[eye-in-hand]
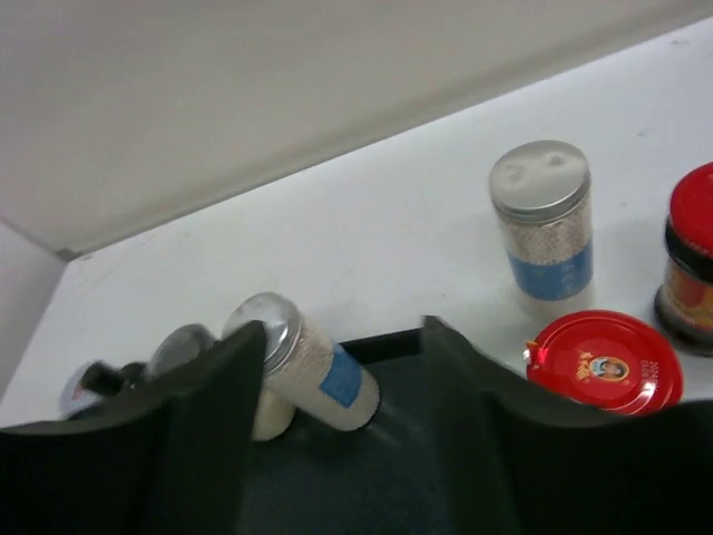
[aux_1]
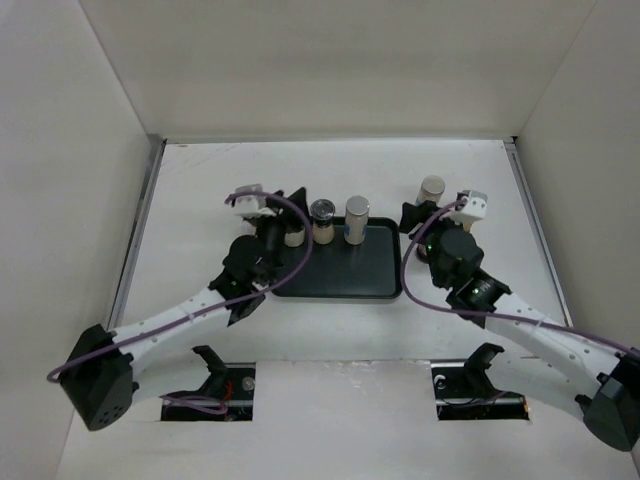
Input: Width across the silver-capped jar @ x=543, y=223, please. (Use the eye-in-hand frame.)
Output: Roughly 5.6 centimeters.
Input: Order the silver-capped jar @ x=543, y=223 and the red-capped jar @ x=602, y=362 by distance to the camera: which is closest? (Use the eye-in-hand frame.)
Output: The red-capped jar.
